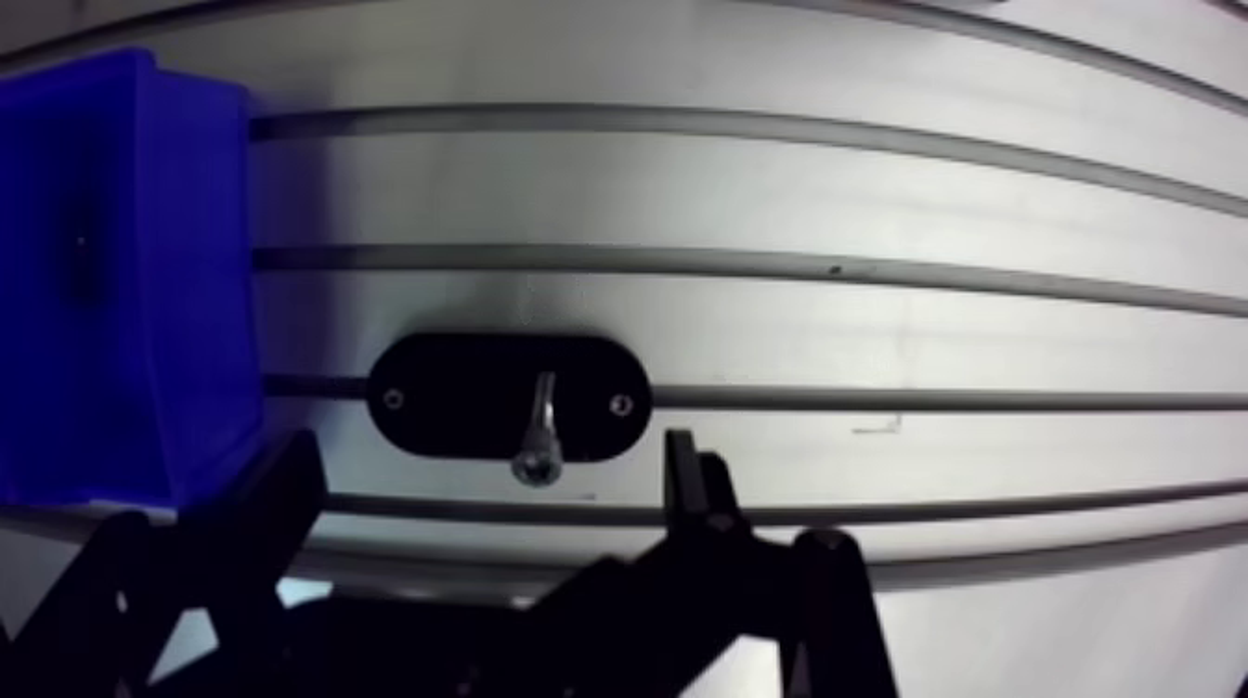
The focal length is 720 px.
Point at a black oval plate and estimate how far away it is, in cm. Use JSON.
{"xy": [452, 381], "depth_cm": 24.9}
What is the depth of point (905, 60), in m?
0.228
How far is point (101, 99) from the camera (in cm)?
18.5
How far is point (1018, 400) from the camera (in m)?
0.268
